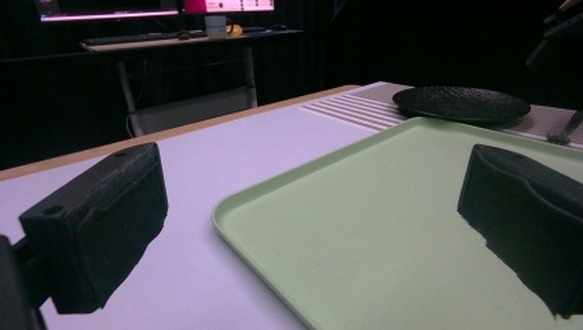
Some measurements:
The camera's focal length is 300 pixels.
pixel (417, 69) range from camera (inches):
37
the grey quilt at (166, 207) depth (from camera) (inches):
Not visible
d(pixel (44, 24), pixel (387, 135)) (inches):
66
